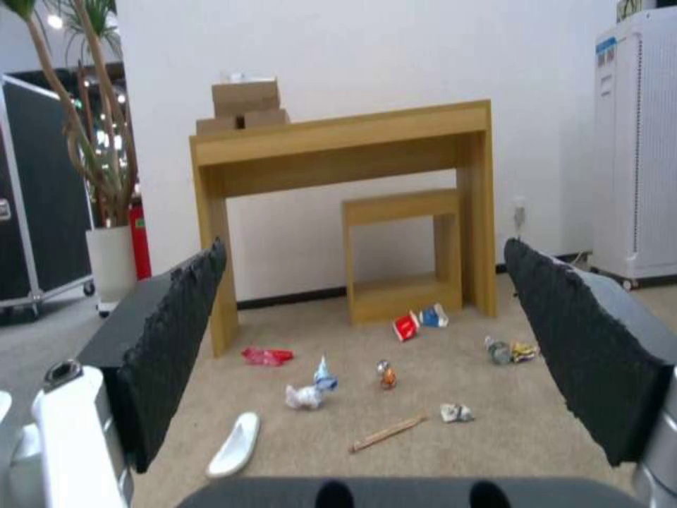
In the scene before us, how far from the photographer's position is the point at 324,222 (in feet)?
7.107

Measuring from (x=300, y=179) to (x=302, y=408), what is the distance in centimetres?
97.9

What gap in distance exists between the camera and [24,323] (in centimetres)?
245.9

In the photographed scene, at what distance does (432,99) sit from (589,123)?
1.035 meters

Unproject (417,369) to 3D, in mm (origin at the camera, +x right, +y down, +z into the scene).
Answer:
(291, 328, 1270)

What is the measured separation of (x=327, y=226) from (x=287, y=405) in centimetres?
113.7

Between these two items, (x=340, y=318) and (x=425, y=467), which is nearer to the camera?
(x=425, y=467)

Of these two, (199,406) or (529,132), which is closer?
(199,406)

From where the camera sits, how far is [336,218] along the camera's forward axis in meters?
2.166

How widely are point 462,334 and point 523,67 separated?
143.9 centimetres

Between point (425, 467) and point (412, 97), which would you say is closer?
point (425, 467)

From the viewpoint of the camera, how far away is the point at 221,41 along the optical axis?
2024 millimetres

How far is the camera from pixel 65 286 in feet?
8.858

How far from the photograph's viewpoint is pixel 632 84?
5.272ft

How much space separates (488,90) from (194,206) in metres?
1.915

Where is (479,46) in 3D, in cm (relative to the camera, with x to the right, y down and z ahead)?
(86.5, -95.6, 209.0)

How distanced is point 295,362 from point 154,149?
1.391 meters

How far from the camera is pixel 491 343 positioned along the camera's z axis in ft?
4.189

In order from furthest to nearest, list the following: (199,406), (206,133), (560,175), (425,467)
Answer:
(560,175)
(206,133)
(199,406)
(425,467)

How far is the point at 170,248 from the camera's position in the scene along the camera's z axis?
2113 millimetres

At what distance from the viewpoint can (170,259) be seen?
211.6cm

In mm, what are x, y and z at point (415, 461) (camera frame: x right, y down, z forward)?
(193, 402, 865)

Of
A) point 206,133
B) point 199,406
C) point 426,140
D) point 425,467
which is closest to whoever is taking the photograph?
point 425,467
